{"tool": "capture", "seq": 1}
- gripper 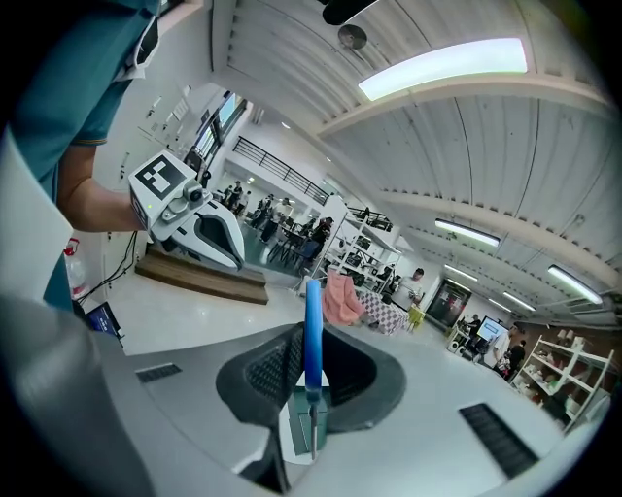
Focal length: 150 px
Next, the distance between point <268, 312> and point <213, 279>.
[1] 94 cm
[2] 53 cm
[1]
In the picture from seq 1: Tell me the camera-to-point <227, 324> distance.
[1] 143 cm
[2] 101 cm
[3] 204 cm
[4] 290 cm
[1]
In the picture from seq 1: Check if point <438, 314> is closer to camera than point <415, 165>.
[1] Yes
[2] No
[2]
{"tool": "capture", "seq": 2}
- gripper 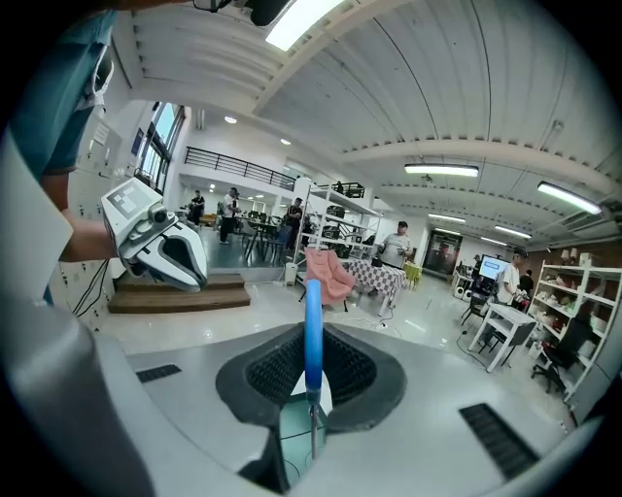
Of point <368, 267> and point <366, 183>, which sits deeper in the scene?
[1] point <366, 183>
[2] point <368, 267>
[1]
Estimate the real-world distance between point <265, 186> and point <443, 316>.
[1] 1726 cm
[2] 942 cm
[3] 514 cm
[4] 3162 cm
[2]
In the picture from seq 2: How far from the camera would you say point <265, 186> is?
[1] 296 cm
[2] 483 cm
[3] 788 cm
[3]
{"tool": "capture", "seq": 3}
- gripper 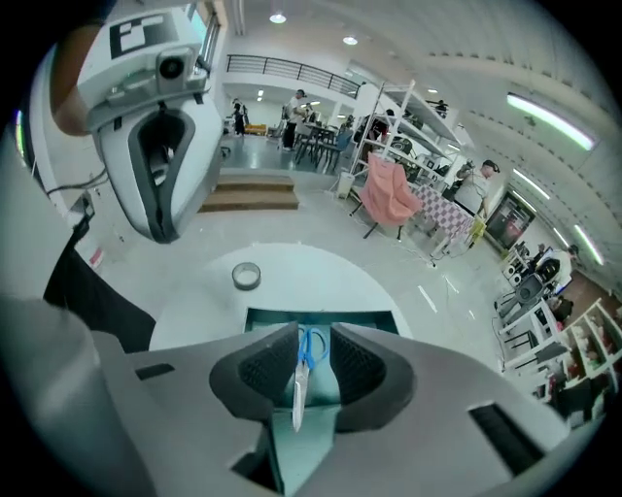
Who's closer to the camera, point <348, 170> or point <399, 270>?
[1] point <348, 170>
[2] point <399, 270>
[2]
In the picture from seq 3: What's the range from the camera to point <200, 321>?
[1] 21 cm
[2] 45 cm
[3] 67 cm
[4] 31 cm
[1]
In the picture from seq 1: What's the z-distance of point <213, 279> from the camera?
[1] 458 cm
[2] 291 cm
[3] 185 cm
[3]
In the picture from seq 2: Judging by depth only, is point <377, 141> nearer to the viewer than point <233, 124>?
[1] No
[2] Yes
[2]
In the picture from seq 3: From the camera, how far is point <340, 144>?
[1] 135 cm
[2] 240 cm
[2]
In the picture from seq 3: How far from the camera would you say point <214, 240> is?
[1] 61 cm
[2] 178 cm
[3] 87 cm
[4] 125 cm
[4]
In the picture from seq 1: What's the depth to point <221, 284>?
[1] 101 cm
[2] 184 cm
[2]
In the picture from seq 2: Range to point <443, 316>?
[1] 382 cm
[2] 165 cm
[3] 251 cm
[3]
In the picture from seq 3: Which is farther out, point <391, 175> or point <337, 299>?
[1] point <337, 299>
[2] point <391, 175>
[2]
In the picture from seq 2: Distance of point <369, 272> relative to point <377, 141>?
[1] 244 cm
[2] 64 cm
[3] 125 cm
[1]
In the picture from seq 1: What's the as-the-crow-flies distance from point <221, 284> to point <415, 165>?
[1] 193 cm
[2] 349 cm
[2]
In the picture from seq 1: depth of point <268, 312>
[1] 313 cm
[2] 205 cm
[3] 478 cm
[2]
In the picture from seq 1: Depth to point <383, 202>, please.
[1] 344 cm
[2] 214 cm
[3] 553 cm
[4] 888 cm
[1]
